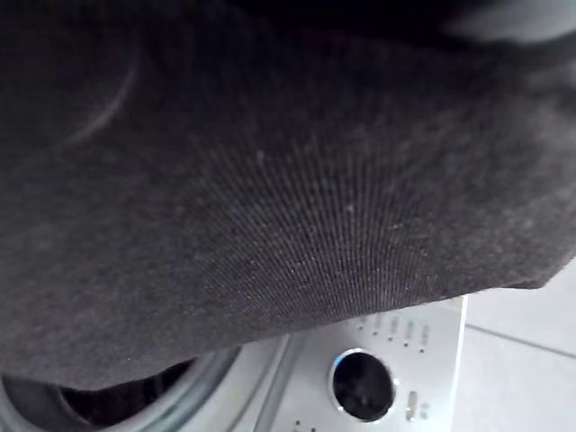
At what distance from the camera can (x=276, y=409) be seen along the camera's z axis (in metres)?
0.21

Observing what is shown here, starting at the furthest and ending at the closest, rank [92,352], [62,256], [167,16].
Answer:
[92,352] → [62,256] → [167,16]

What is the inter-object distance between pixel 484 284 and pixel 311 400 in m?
0.16

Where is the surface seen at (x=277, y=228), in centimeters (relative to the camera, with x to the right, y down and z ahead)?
(-0.4, 0.1, 6.2)

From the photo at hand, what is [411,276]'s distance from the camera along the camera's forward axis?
81 mm

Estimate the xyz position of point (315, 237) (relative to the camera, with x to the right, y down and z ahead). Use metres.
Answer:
(0.005, 0.003, 0.065)

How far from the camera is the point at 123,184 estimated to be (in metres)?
0.05

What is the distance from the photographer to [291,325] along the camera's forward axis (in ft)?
0.30

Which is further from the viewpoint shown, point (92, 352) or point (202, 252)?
point (92, 352)

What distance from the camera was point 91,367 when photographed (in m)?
0.09

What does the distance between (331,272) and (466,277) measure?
0.04 m

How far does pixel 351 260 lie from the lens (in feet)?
0.24

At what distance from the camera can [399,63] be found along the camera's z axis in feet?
0.15

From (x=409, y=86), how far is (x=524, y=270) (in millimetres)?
76

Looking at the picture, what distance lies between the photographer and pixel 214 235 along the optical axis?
6.1cm

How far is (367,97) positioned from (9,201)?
66 millimetres

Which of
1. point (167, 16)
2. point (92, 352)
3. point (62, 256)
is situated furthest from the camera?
point (92, 352)

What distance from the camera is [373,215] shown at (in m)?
0.06

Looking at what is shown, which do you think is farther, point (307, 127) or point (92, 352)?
point (92, 352)

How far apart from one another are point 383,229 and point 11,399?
0.45m

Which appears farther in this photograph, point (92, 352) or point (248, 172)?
point (92, 352)

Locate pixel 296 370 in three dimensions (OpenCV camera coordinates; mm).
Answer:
(0, 115, 212)

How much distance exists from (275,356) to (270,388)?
0.02 meters
